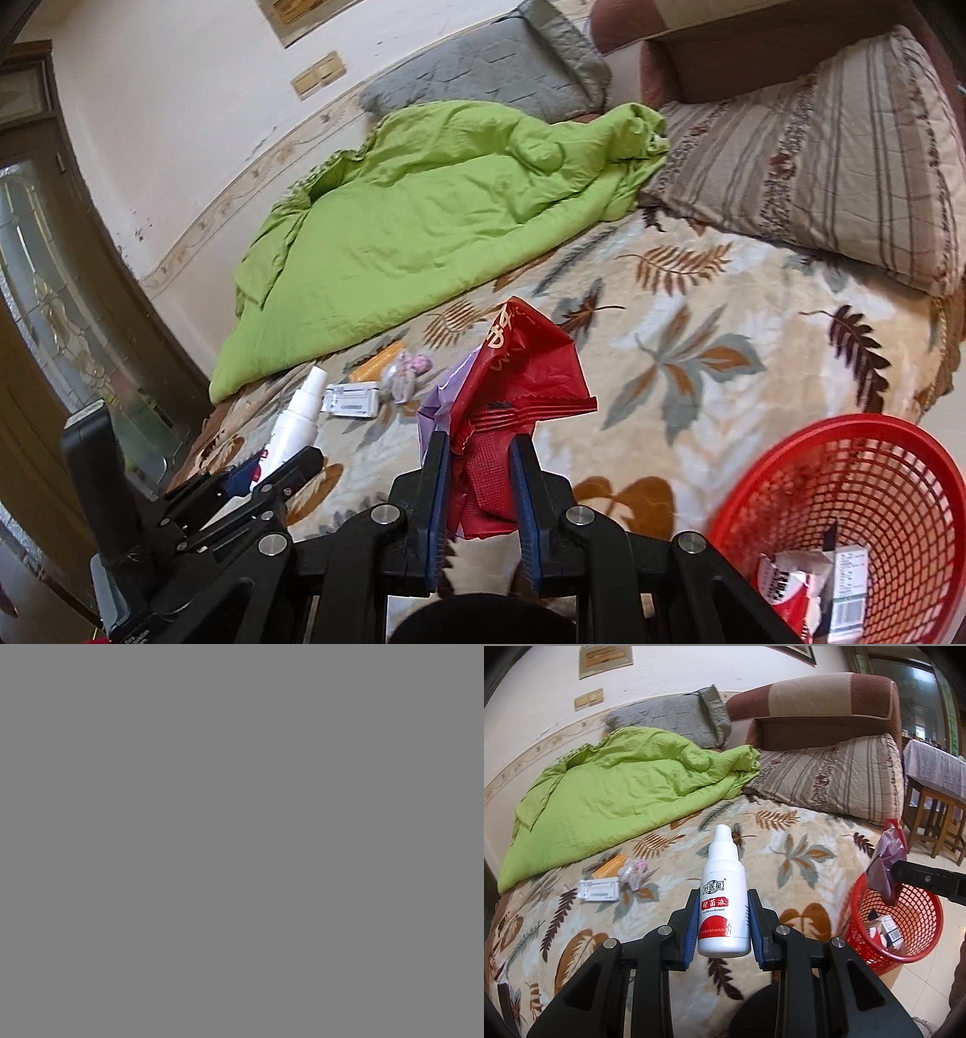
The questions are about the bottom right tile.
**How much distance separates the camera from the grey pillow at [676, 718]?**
29.8 inches

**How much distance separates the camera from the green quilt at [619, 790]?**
24.0 inches

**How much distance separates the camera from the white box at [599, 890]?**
13.2 inches

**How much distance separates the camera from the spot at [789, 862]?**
14.2 inches

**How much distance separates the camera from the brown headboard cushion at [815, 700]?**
19.3 inches

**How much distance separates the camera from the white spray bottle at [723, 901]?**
3.8 inches

